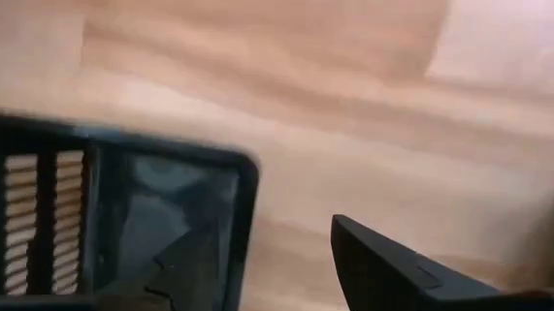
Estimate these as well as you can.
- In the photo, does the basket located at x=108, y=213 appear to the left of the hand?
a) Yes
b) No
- a) Yes
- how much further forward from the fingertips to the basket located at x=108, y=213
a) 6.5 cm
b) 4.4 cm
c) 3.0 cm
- a) 6.5 cm
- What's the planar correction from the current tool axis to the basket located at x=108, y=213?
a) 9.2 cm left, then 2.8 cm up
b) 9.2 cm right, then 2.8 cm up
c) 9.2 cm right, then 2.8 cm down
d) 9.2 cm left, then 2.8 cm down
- d) 9.2 cm left, then 2.8 cm down
